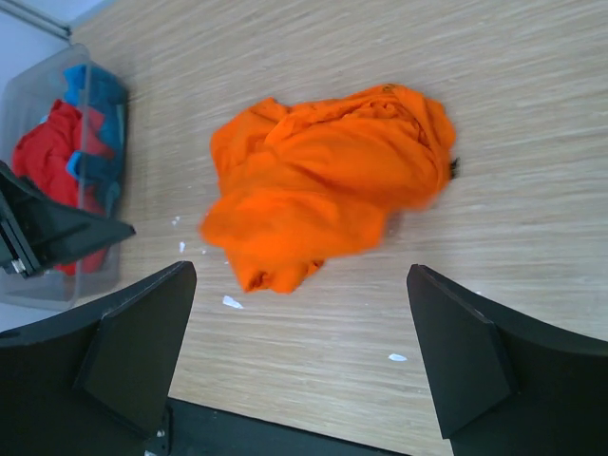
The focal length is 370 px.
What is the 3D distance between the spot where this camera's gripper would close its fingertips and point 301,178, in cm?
23.8

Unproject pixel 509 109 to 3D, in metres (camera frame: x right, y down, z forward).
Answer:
(0.187, -0.108, 0.338)

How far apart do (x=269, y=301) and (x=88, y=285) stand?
32.8 cm

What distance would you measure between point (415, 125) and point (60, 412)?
13.70 inches

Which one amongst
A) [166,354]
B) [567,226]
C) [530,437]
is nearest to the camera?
[530,437]

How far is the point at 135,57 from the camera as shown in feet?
2.137

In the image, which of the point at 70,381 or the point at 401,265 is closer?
the point at 70,381

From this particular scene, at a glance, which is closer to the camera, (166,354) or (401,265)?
(166,354)

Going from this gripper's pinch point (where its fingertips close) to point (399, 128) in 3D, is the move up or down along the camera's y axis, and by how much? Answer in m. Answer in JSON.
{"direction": "up", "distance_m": 0.111}

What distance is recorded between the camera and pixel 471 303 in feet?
0.326

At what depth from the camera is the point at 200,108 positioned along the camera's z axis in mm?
554

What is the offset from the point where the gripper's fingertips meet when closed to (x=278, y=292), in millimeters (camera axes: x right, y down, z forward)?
(-28, 57, 284)

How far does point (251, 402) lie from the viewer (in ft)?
1.543

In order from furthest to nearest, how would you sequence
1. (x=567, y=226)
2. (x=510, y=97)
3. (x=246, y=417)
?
(x=246, y=417)
(x=510, y=97)
(x=567, y=226)

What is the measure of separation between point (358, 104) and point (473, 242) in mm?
181

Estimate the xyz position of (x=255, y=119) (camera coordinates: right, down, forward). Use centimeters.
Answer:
(-6.2, -13.3, 45.7)

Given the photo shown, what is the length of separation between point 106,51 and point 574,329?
2.740ft

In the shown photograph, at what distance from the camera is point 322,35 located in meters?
0.450

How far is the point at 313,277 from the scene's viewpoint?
435 millimetres

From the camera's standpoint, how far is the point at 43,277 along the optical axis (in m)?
0.710

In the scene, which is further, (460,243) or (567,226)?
(460,243)

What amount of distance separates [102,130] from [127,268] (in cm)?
23.0

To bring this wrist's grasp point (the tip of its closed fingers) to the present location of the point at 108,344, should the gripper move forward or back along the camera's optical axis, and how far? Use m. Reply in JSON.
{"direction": "back", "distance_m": 0.064}

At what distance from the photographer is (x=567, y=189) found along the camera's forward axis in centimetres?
31.1

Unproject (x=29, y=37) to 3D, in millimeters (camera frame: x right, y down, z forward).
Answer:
(-581, -401, 777)

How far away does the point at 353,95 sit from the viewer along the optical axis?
0.410 m

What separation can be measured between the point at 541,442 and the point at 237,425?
0.478 m
